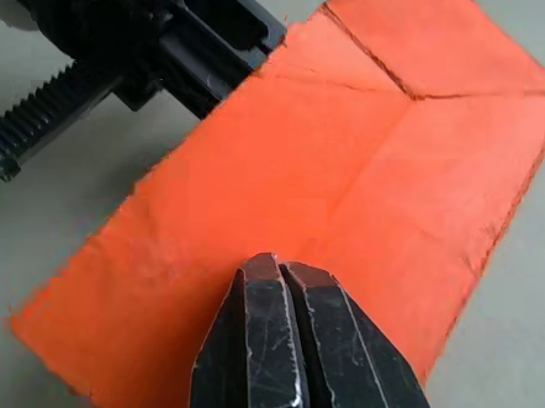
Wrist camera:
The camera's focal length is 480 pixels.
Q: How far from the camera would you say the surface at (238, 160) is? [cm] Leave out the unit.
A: 11.7
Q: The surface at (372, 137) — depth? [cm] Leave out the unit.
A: 13.1
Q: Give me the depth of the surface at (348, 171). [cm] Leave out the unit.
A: 12.5
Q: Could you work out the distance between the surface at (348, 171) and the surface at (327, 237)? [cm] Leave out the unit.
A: 2.0
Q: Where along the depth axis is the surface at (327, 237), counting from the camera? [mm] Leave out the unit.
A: 115
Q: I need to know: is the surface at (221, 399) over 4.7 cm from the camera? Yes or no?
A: Yes.
